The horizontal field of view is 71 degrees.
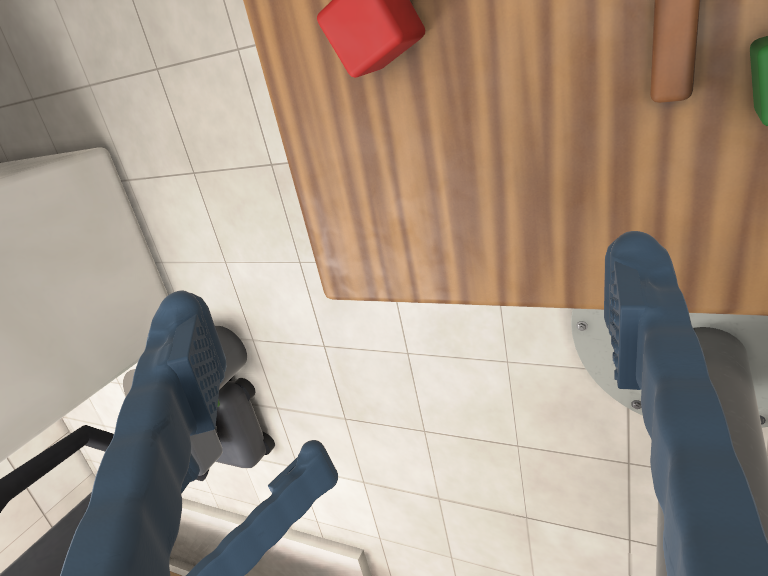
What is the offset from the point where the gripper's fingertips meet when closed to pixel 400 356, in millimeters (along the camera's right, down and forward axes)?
(44, 202, 1451)

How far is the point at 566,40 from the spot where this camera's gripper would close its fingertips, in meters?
0.31

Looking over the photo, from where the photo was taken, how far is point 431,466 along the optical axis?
5.902 ft

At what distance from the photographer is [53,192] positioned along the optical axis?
158.1 centimetres

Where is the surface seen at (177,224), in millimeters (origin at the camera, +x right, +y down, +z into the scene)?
(-681, -209, 1775)

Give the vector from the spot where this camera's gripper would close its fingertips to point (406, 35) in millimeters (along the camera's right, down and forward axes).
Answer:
(10, -192, 220)

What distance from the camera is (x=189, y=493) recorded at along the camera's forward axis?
2.64m

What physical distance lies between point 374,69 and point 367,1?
0.06 meters

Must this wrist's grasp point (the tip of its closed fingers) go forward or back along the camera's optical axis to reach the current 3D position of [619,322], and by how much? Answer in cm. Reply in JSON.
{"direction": "back", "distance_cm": 4.3}

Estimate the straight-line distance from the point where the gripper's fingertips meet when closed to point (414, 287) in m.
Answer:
0.38

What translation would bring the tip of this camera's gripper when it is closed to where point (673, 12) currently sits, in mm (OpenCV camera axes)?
(179, -182, 168)

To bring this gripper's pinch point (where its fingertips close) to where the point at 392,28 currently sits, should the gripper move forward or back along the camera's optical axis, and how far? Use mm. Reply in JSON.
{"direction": "forward", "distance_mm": 212}

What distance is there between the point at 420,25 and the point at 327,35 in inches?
2.89

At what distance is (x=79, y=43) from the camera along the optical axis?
159.0 centimetres

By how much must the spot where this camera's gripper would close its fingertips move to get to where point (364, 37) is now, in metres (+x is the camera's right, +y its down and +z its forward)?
(-0.021, -0.191, 0.223)

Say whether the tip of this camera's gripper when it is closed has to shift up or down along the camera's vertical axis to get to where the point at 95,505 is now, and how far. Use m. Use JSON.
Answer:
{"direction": "down", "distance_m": 0.036}

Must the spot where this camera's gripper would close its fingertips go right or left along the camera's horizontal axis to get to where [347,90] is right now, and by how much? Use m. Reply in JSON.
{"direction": "left", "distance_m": 0.039}

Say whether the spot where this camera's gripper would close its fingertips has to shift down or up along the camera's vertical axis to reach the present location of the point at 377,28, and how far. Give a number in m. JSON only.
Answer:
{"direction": "up", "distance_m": 0.195}

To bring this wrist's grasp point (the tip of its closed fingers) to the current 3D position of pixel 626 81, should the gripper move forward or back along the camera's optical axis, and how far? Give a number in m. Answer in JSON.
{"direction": "forward", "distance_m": 0.213}
